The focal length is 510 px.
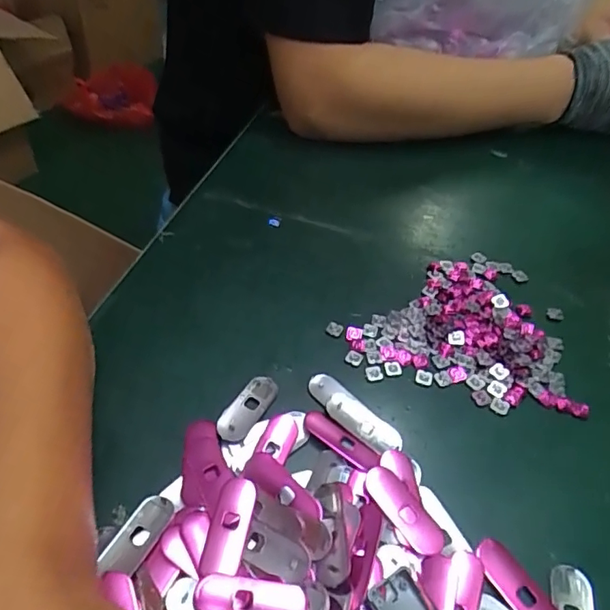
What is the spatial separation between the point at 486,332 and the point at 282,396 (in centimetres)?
14.6

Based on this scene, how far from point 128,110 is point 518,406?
178.8 cm

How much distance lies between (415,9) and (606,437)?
1.552ft

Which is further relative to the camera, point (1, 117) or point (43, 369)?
point (1, 117)

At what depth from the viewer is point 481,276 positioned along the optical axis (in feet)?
1.299

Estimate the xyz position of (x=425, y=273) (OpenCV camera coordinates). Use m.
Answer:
(0.091, -0.024, 0.393)

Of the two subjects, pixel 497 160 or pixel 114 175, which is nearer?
pixel 497 160

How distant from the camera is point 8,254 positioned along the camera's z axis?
30.1cm

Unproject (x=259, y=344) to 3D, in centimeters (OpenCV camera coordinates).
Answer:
(-3.1, 2.6, 34.2)

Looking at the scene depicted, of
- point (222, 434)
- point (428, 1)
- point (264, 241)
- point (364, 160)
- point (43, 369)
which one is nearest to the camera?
point (43, 369)

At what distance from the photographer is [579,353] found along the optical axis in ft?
1.166

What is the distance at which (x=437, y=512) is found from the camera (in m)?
0.274

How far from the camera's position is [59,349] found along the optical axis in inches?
10.90

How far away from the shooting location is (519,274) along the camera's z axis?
1.309 feet

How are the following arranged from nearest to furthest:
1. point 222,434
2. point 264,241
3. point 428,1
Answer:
1. point 222,434
2. point 264,241
3. point 428,1

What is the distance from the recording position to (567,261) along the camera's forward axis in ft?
1.362

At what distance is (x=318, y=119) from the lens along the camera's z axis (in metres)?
0.489

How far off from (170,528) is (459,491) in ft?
0.508

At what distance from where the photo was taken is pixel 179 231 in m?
0.406

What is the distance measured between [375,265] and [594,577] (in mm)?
236

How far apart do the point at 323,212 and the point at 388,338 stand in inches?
5.38

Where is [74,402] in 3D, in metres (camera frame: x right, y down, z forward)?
(-0.120, 0.051, 0.263)

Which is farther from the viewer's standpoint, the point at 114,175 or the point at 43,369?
the point at 114,175
